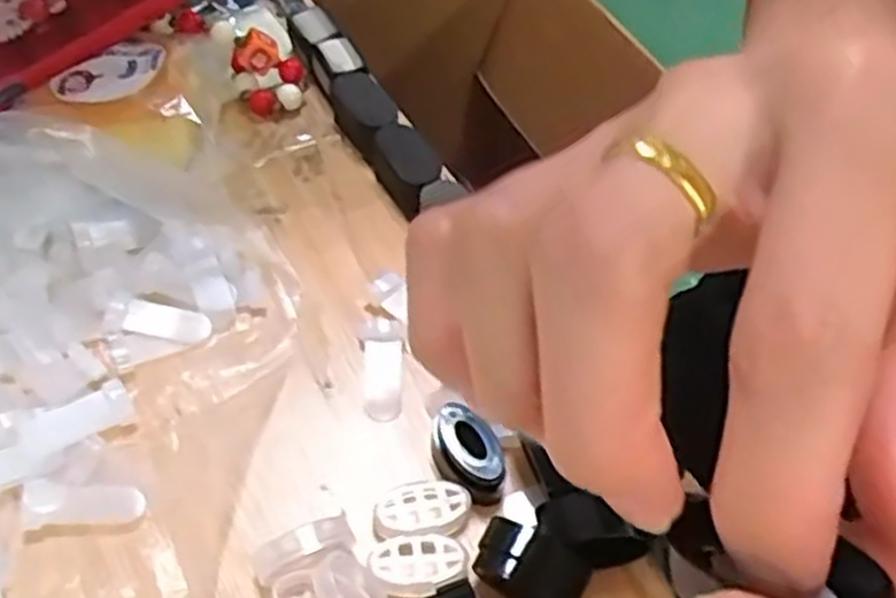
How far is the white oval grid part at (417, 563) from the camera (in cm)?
27.2
